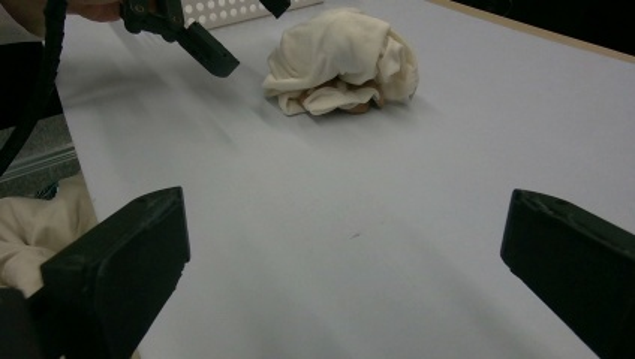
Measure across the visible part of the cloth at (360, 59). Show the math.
Physical span ≈ 11.8 cm
Edges: (269, 63), (414, 58)
Apparent span = sqrt((414 - 269)^2 + (63 - 58)^2) = 145 px
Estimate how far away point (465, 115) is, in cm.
28.7
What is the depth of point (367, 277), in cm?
17.7
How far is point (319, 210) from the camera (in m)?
0.211
